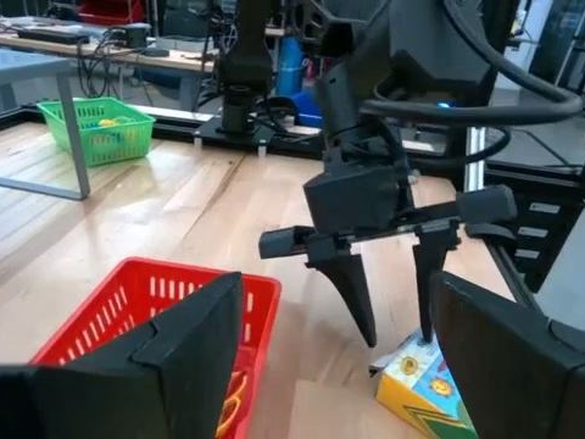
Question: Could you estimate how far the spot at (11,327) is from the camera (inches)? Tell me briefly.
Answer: The spot at (11,327) has a depth from the camera of 11.5 in.

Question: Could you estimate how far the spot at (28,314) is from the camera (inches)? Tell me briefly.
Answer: The spot at (28,314) has a depth from the camera of 12.0 in.

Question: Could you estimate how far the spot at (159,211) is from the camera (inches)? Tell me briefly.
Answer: The spot at (159,211) has a depth from the camera of 18.1 in.

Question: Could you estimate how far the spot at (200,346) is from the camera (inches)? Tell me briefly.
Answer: The spot at (200,346) has a depth from the camera of 3.0 in.

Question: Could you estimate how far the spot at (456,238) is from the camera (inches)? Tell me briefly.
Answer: The spot at (456,238) has a depth from the camera of 10.1 in.

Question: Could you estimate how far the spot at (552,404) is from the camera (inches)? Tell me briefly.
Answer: The spot at (552,404) has a depth from the camera of 2.4 in.

